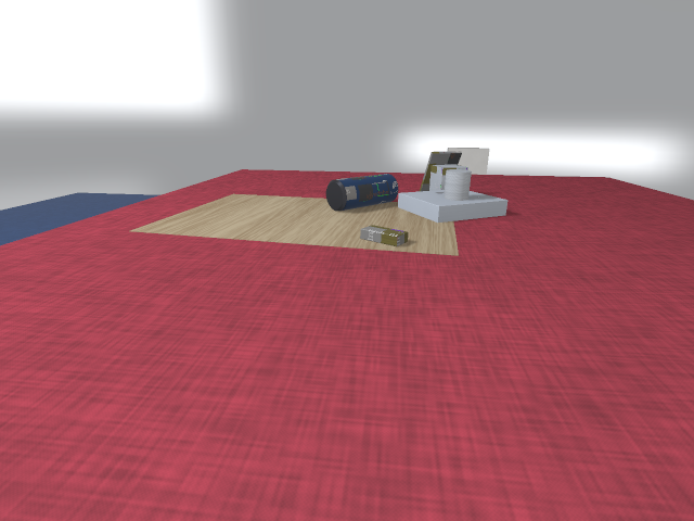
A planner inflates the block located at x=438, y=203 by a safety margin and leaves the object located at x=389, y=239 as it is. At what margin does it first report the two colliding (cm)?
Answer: 11.8
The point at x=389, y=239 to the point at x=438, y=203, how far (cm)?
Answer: 16.4
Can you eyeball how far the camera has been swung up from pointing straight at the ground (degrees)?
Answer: 70
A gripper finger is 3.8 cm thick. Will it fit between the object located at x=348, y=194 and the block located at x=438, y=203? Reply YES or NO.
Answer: NO
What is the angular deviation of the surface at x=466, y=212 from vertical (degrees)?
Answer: 0
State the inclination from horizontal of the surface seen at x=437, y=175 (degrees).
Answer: 89
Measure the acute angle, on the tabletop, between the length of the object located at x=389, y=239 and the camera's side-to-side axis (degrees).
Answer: 38
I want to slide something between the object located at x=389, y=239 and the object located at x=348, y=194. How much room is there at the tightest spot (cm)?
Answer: 12.9
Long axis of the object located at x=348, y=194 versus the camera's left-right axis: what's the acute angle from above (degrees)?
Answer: 41
